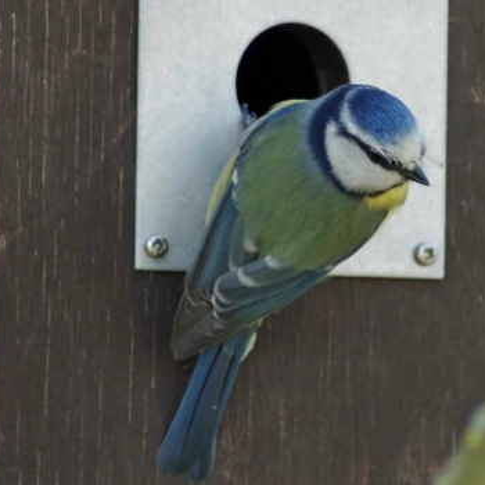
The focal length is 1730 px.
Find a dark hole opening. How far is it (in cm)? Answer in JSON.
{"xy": [288, 67], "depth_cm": 48.0}
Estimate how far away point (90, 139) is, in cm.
39.9
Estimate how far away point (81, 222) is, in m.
0.397
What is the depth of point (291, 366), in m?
0.417
